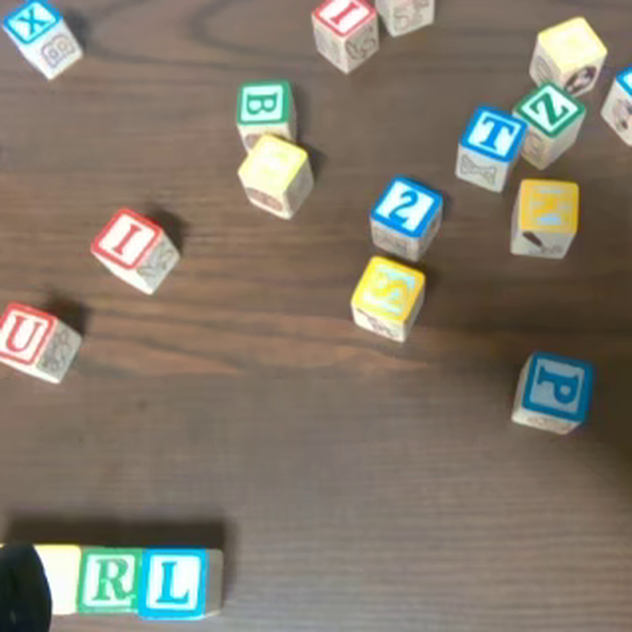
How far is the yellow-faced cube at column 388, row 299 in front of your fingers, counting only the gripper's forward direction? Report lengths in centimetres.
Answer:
24
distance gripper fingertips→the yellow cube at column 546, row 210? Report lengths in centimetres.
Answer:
28
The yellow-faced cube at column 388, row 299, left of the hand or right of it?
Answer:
right
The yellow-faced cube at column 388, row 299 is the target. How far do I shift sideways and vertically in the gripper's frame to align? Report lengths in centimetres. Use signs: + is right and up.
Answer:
1, -4
